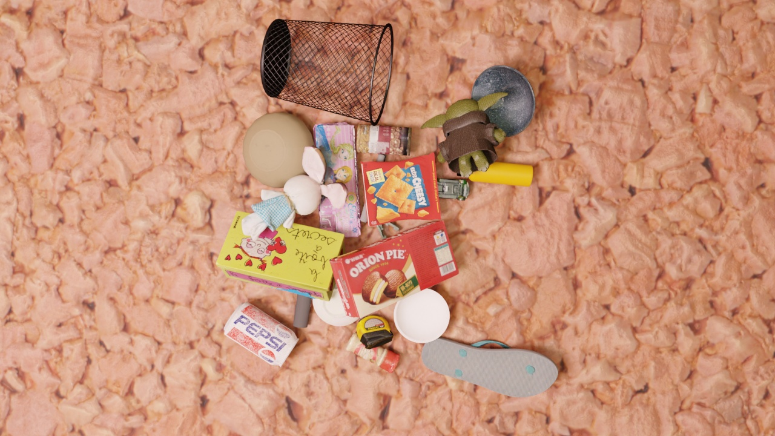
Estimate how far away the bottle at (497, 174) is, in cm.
109.6
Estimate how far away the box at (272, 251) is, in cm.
107.1
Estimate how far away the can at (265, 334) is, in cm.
111.5
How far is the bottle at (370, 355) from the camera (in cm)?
112.7
